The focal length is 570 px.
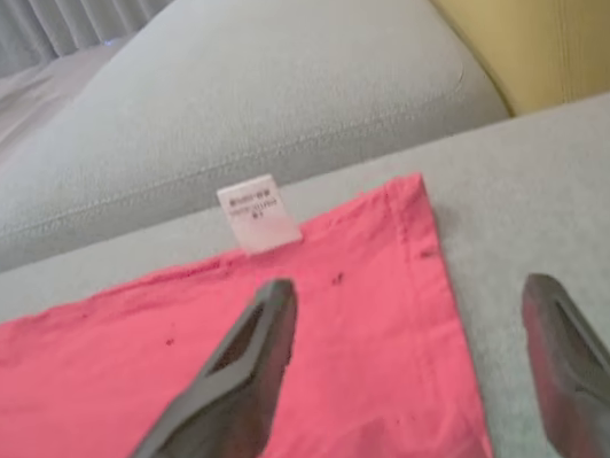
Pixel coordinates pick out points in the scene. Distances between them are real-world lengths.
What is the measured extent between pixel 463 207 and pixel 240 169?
0.306 m

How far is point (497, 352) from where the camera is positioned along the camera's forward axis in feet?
0.559

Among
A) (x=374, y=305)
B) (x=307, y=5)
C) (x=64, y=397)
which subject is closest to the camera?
(x=374, y=305)

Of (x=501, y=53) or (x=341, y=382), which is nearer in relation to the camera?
(x=341, y=382)

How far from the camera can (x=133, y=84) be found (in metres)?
0.726

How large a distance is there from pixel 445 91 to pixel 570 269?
349mm

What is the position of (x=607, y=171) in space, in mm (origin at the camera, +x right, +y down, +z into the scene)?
(133, -26, 233)

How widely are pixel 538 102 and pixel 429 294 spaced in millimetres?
350

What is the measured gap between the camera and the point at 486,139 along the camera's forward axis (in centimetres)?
31.1

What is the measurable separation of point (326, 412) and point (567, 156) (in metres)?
0.172

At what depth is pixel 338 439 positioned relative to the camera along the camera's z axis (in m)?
0.156

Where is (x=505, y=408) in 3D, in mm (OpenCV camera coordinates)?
(57, 51, 153)

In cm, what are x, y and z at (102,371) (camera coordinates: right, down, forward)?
(-7.8, 5.6, 23.5)

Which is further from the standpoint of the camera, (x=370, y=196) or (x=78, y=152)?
(x=78, y=152)

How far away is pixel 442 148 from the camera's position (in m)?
0.321

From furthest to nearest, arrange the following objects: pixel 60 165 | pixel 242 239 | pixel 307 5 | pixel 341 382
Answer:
1. pixel 307 5
2. pixel 60 165
3. pixel 242 239
4. pixel 341 382

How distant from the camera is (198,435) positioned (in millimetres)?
76

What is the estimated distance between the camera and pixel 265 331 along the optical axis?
0.095 m

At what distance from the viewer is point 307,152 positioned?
509 millimetres

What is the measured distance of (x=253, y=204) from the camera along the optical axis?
9.84 inches

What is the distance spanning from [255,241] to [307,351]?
0.239ft

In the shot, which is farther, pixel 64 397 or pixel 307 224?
pixel 307 224
